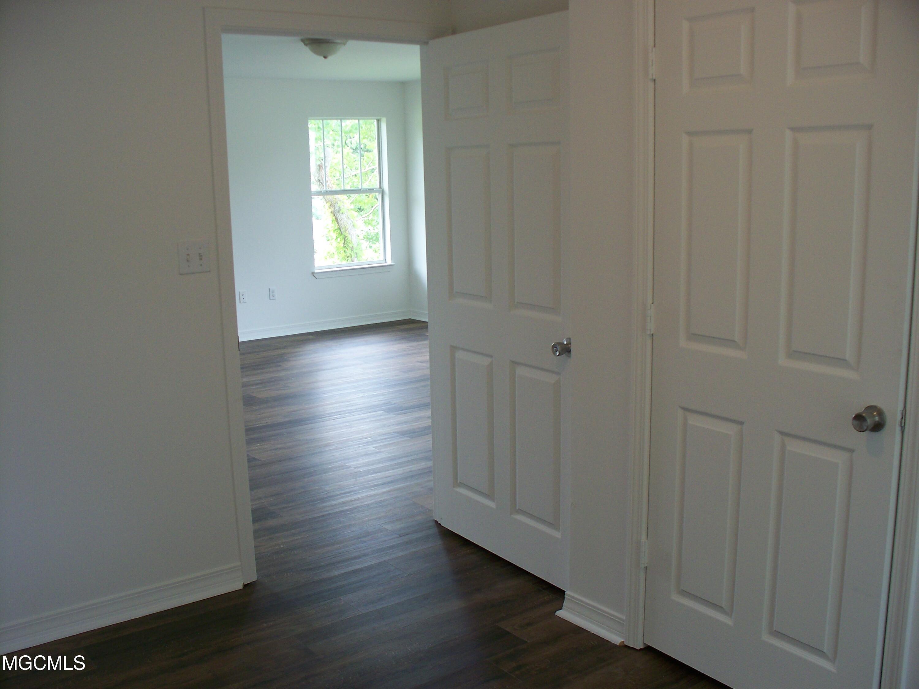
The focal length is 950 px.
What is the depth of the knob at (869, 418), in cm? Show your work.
Opposite edges: (852, 418), (886, 418)
Actual size ≈ 8.2 cm
Size in pixels = 886 - 852 = 34 px
Depth = focal length * actual size / size in pixels = 950 * 8.2 / 34 = 229.1 cm
